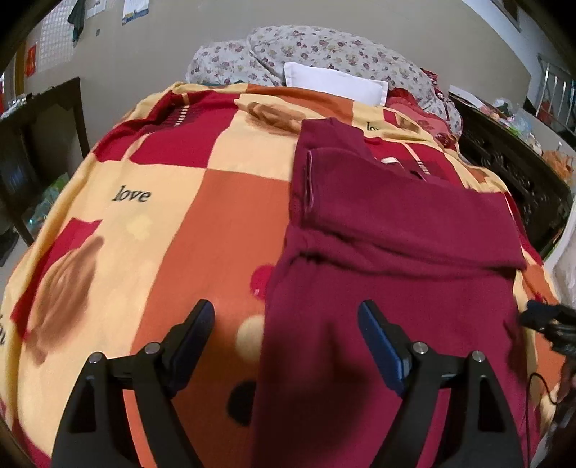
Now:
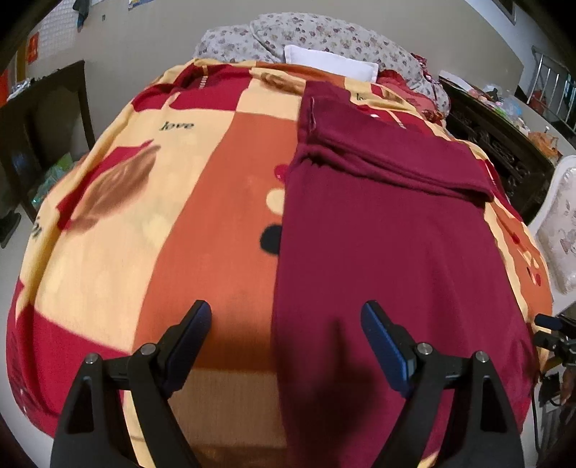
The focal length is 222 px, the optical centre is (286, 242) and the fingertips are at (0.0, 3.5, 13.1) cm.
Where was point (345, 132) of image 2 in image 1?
[355, 203]
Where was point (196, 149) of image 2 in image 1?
[145, 244]
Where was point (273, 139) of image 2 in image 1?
[254, 219]
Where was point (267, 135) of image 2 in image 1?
[246, 210]
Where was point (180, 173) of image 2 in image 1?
[124, 291]
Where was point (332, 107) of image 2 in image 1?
[337, 164]
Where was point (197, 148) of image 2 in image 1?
[147, 242]
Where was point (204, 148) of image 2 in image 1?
[156, 244]
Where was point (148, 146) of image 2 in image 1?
[93, 235]
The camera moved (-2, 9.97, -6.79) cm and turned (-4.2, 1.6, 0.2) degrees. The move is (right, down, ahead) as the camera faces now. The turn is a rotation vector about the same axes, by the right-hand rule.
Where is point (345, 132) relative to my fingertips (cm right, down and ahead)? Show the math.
In image 1: (355, 203)
Lens distortion: too large to triangulate
Depth by eye ≈ 26.6 cm
Right of the camera ≈ 8.0 cm
Down from the camera ≈ -15.0 cm
From the fingertips = (right, down, depth) − fingertips = (8.0, -15.0, 26.6) − (0.0, 3.5, 13.1) = (8.0, -18.5, 13.5) cm
If I closed now, would that point be between the fingertips? no
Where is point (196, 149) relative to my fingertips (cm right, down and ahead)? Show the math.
In image 1: (145, 244)
Lens distortion: too large to triangulate
Depth by eye ≈ 22.9 cm
Right of the camera ≈ -10.6 cm
Down from the camera ≈ -11.0 cm
From the fingertips = (right, down, depth) − fingertips = (-10.6, -11.0, 22.9) − (0.0, 3.5, 13.1) = (-10.6, -14.5, 9.8) cm
If I closed now, would that point be between the fingertips? no
